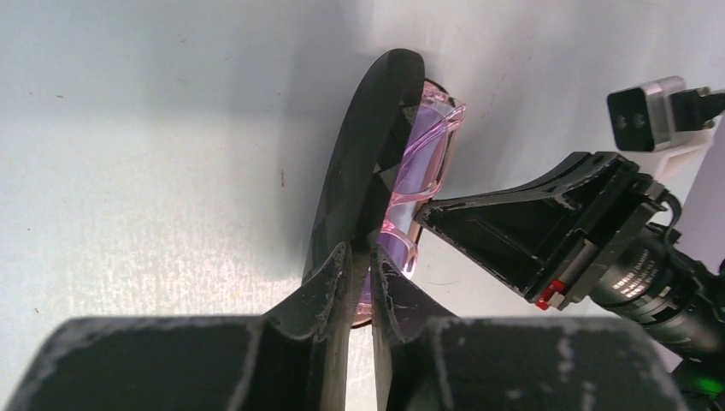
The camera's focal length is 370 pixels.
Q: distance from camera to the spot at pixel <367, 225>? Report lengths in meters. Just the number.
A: 0.151
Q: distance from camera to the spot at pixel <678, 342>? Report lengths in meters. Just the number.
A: 0.228
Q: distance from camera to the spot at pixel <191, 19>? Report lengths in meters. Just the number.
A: 0.158
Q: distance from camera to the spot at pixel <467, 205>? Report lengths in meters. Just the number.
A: 0.228
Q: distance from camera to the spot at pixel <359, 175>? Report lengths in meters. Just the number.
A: 0.154
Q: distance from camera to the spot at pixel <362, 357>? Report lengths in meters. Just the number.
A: 0.293
